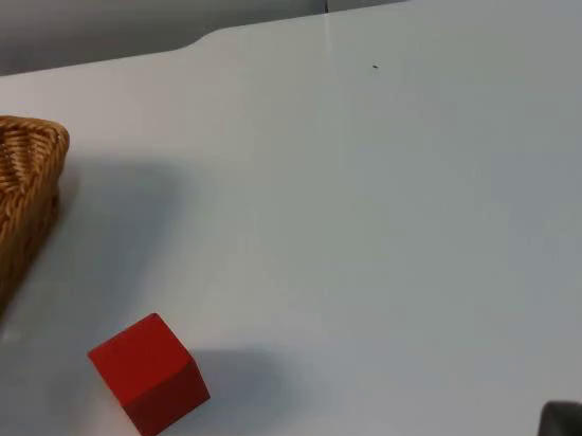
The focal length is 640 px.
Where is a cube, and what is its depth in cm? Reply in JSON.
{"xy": [149, 373], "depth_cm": 39.5}
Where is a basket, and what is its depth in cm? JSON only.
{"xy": [26, 180], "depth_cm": 54.0}
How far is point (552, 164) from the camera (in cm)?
56.3
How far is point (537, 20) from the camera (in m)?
0.70
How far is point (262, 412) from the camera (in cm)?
43.2
